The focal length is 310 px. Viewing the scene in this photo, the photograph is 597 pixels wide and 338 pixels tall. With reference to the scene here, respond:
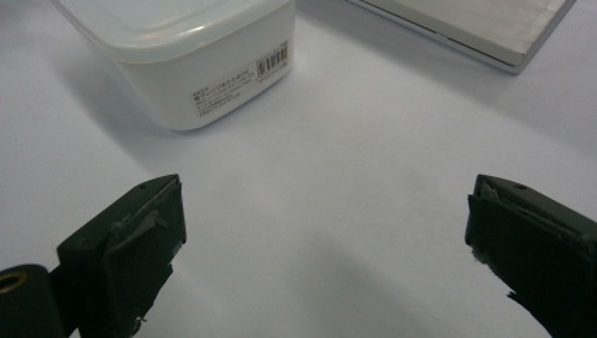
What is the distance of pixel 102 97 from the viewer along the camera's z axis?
203 mm

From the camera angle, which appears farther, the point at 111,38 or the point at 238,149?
the point at 238,149

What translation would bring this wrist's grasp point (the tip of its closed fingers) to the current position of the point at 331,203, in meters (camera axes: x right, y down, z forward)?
(0.009, 0.009, 0.045)

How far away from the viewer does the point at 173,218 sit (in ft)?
0.272

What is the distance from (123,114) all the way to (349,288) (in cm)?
17.1

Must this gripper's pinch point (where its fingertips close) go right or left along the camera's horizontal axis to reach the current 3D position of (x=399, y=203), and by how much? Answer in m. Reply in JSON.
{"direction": "right", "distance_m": 0.043}

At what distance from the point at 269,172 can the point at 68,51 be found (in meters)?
0.193

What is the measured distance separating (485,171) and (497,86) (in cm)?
7.4

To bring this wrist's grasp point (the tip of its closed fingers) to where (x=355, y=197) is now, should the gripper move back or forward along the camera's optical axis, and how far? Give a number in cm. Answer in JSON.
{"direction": "forward", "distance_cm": 4.6}

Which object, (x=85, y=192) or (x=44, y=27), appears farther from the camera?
(x=44, y=27)

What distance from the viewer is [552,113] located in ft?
0.620

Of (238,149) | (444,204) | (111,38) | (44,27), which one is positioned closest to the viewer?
(111,38)

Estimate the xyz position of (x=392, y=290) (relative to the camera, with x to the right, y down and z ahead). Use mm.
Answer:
(41, 53, 133)

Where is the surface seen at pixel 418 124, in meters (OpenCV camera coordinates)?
(0.074, -0.027, 0.185)

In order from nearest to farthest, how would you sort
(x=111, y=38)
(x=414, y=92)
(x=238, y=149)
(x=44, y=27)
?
(x=111, y=38)
(x=238, y=149)
(x=414, y=92)
(x=44, y=27)

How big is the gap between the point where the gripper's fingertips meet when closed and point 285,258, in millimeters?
47

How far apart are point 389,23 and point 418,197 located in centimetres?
15.6

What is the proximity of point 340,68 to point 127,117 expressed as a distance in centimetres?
14.4

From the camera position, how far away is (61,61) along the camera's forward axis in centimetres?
22.3

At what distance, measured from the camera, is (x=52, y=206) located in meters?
0.158

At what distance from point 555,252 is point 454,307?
0.076 metres

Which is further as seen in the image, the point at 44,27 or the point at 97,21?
the point at 44,27

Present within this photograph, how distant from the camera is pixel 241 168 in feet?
0.558

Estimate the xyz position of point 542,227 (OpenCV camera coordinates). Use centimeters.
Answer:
(5.5, 1.3, 6.8)

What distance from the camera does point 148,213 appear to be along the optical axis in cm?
7.2

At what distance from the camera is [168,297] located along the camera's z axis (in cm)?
13.3

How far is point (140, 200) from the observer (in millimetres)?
74
